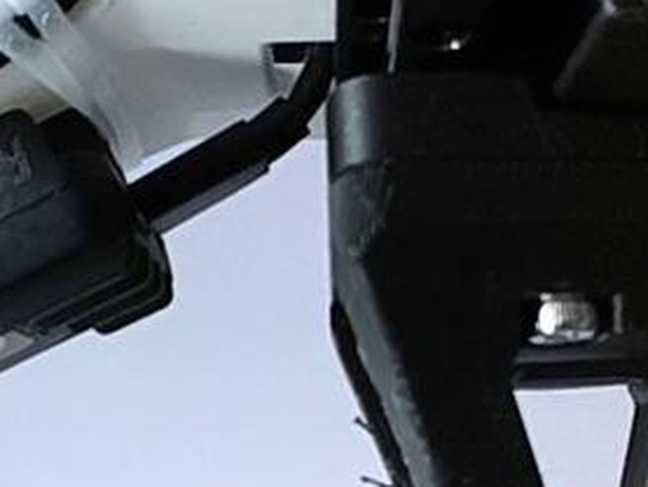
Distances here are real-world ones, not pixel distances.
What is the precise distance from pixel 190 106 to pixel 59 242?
2.7 cm

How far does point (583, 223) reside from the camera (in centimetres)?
7.1

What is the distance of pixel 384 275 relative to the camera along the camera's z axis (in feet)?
0.231

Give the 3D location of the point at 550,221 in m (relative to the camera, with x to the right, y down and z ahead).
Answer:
(0.021, -0.002, 0.071)

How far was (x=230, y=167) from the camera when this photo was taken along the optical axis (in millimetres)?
101

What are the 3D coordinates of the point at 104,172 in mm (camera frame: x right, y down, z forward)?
(-26, -9, 91)

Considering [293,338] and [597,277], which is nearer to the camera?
[597,277]

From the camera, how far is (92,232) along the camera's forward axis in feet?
0.288

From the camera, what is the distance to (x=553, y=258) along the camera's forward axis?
7.1 centimetres

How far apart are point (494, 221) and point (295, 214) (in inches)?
31.35

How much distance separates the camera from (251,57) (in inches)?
3.87

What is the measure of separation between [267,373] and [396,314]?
74.5cm

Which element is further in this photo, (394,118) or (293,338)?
(293,338)

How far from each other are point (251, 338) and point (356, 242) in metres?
0.758

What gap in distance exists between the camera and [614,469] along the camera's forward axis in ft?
2.345

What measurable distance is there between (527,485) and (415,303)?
2.0cm

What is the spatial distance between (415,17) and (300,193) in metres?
0.805

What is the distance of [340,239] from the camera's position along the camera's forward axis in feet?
0.242

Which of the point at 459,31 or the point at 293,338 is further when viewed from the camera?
the point at 293,338

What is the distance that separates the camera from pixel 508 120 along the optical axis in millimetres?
73

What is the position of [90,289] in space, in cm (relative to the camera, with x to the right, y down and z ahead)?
(-2.7, 0.5, 9.1)
